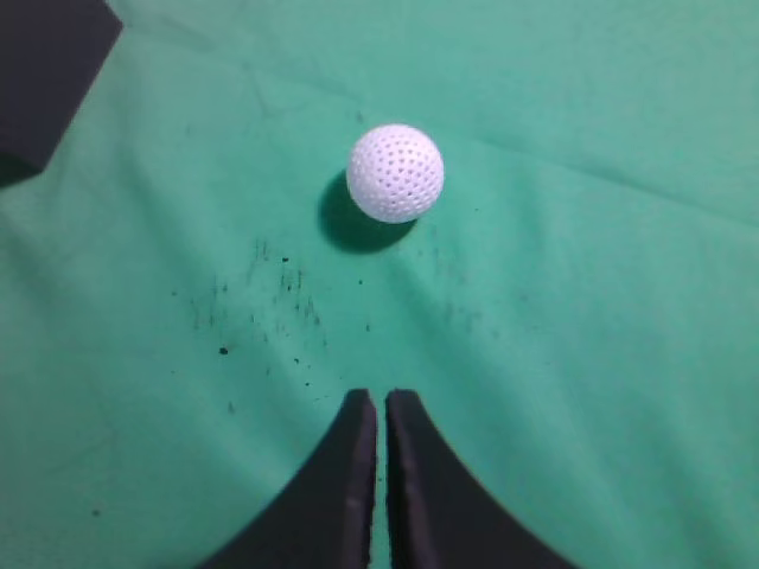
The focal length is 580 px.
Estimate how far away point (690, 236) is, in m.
0.266
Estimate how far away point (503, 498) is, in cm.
24.4
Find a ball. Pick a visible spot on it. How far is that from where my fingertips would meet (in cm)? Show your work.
Where the fingertips would meet: at (376, 385), depth ≈ 12.1 cm
Ball: at (394, 172), depth ≈ 23.6 cm
Ahead = object depth - fingertip depth = 23.6 - 12.1 = 11.5 cm
Right of the fingertips ≈ 0.6 cm
Down from the fingertips ≈ -6.2 cm
Distance = √(ahead² + right² + down²) = √(11.5² + 0.6² + (-6.2)²) = 13.1 cm
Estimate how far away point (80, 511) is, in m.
0.246
